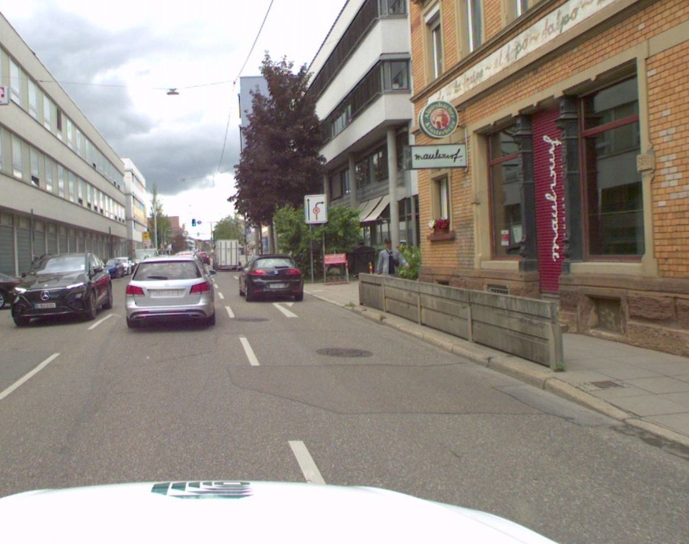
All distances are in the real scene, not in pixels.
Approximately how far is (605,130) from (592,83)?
107cm

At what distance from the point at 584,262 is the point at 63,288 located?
10.6 meters

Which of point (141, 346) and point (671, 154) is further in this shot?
point (141, 346)

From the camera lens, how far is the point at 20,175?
29174 millimetres

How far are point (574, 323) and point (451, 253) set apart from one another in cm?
478

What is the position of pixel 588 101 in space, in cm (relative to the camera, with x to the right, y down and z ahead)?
(358, -264, 1058)

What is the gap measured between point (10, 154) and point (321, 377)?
87.6ft

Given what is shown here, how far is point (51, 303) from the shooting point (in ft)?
43.2

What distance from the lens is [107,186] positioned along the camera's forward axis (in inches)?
2277

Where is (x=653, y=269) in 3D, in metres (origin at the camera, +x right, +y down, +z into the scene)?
(3.68, -0.05, 8.88)

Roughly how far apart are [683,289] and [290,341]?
17.4 feet

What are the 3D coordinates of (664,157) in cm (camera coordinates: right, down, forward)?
(371, -140, 859)

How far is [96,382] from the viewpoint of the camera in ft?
22.5

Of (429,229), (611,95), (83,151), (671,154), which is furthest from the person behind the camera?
(83,151)

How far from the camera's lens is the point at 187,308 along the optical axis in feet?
36.6

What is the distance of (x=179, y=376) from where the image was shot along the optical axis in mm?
7355

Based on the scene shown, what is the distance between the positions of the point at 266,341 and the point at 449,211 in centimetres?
653

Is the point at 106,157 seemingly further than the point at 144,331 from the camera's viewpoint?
Yes

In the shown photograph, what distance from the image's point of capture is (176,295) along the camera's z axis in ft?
36.4

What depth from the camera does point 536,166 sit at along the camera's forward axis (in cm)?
1171

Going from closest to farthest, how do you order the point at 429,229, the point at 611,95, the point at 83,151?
the point at 611,95 → the point at 429,229 → the point at 83,151

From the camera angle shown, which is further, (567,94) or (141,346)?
(567,94)

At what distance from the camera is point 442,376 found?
25.9ft
